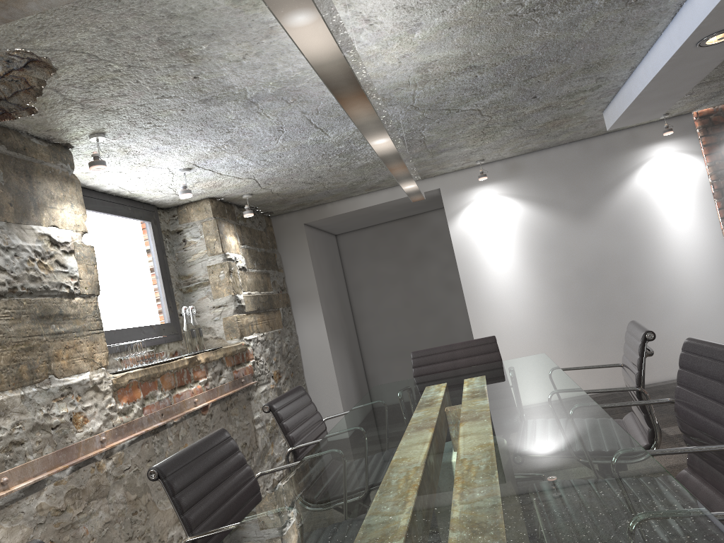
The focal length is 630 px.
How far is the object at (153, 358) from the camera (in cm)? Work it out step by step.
Endpoints: (136, 360), (168, 353)
Real span ~ 18.3 cm
Apparent span = sqrt((168 - 136)**2 + (360 - 353)**2) = 33 px
Distance from the camera = focal length * real span / apparent span = 630 * 18.3 / 33 = 349.4 cm
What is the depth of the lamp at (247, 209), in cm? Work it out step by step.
Endpoints: (245, 194), (249, 218)
Real span ~ 18.0 cm
Apparent span = sqrt((249 - 245)**2 + (218 - 194)**2) = 24 px
Distance from the camera = focal length * real span / apparent span = 630 * 18.0 / 24 = 472.5 cm
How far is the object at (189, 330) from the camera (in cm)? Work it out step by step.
Endpoints: (187, 306), (193, 353)
Real span ~ 29.3 cm
Apparent span = sqrt((193 - 187)**2 + (353 - 306)**2) = 47 px
Distance from the camera = focal length * real span / apparent span = 630 * 29.3 / 47 = 392.7 cm
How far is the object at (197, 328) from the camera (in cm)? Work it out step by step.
Endpoints: (188, 306), (202, 351)
Real span ~ 29.8 cm
Apparent span = sqrt((202 - 188)**2 + (351 - 306)**2) = 47 px
Distance from the camera = focal length * real span / apparent span = 630 * 29.8 / 47 = 399.4 cm
